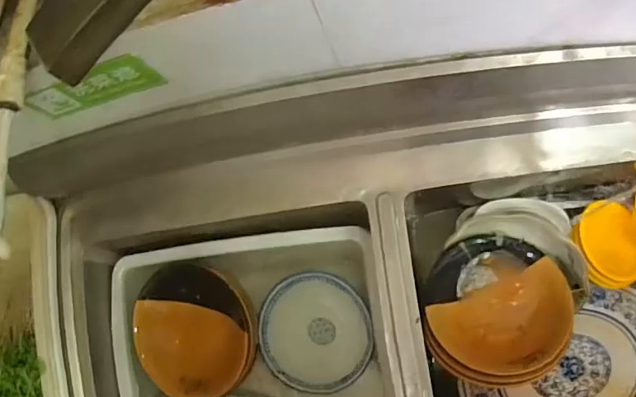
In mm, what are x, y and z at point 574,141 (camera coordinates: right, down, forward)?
(347, -82, 627)

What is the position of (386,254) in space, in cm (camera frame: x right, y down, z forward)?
(9.1, 7.4, 67.2)

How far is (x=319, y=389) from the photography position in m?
0.78

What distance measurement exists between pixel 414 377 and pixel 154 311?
1.481 ft

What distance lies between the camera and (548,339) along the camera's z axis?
0.71 m

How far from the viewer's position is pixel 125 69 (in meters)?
0.53

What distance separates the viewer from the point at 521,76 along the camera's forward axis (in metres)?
0.56

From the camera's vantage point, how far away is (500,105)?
618 mm

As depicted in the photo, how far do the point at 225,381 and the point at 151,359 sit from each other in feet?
0.46

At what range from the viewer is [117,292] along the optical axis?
836mm

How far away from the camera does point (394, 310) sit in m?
0.65

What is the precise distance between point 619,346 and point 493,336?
20.5cm

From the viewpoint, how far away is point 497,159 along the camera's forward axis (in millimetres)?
663

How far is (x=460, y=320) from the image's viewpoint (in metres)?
0.79

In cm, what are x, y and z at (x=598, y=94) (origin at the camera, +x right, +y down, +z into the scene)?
(36.0, -14.3, 58.3)
